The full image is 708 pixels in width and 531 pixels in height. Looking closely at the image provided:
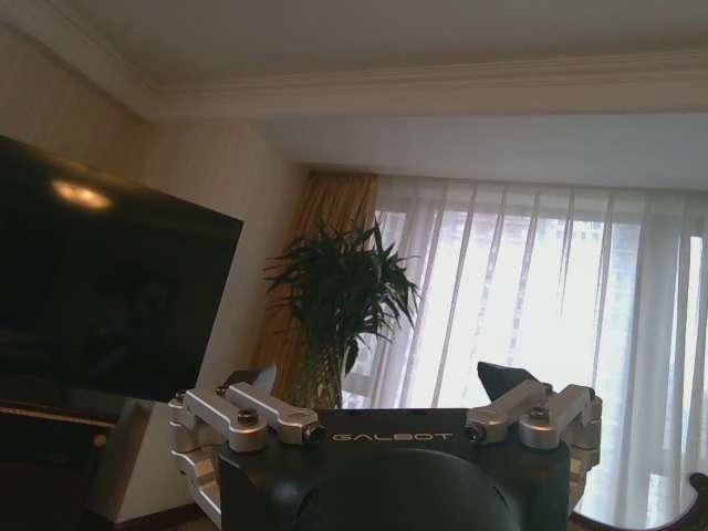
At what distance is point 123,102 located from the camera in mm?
2526

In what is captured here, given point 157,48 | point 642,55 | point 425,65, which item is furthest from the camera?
point 157,48

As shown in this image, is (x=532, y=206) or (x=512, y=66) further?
(x=532, y=206)

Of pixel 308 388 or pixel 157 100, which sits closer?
pixel 308 388

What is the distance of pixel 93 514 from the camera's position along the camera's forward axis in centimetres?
209.2

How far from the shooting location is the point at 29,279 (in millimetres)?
1777

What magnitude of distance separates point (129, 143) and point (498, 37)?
2.224 meters

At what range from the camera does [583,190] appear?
252.6 cm

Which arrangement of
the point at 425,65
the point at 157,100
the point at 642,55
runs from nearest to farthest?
the point at 642,55, the point at 425,65, the point at 157,100

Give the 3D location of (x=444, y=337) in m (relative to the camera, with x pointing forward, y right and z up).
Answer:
(2.575, 0.527, -0.398)

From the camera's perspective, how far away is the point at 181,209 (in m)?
2.075

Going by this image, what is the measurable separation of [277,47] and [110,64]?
102.9 centimetres

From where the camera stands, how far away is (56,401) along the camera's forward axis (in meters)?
1.863

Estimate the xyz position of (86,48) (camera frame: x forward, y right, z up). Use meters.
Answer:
(2.290, -1.416, 1.176)

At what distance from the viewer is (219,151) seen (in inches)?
96.20

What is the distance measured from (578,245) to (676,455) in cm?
112.7

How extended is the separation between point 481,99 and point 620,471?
1.887 m

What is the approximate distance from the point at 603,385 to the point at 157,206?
7.718ft

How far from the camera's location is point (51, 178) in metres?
1.845

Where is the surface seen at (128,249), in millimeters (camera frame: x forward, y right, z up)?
(1956, -1017, 95)

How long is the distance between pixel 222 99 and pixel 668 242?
2.582m

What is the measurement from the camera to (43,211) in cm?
182.1

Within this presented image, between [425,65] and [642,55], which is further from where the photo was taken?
[425,65]
